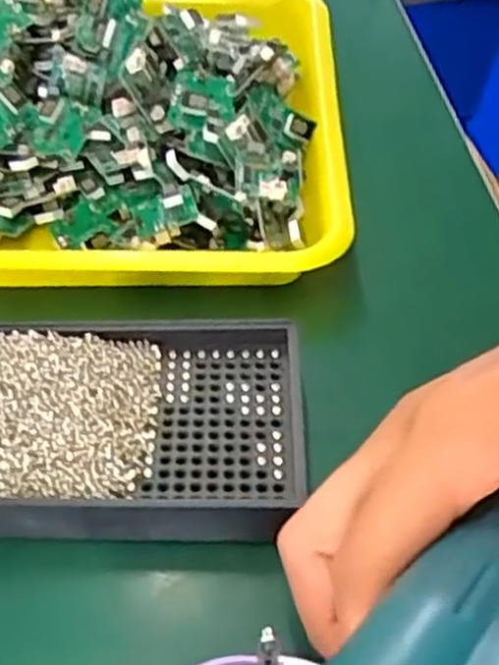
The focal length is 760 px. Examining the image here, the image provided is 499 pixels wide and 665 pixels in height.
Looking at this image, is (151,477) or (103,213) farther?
(103,213)

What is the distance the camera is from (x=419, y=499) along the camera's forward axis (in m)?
0.184

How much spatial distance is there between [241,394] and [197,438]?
0.088ft

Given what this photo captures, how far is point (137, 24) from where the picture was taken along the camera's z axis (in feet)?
1.314

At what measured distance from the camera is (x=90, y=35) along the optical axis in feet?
1.371

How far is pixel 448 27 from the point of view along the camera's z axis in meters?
1.536

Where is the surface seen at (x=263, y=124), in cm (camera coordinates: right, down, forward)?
(0.5, -9.5, 39.1)

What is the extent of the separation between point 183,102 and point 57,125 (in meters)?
0.063

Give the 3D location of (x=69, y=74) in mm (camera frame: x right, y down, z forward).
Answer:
(-93, -126, 408)

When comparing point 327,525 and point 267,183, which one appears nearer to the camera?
point 327,525

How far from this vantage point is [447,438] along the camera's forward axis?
0.186 m

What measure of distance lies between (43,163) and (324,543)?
263 mm

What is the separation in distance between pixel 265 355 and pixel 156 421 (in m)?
0.055

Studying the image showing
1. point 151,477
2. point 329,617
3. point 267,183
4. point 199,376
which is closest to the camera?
point 329,617

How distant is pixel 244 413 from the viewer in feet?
0.961

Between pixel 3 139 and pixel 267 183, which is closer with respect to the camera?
pixel 267 183

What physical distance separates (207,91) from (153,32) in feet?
0.133

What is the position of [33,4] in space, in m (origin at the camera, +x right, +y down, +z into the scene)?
(-0.119, -0.173, 0.446)

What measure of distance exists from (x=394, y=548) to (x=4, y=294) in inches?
9.58

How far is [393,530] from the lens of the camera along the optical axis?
0.601ft

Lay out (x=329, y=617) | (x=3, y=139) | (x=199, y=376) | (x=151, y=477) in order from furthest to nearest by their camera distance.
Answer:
(x=3, y=139), (x=199, y=376), (x=151, y=477), (x=329, y=617)

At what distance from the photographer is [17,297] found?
36.0 centimetres

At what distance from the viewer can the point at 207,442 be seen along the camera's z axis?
0.928 ft
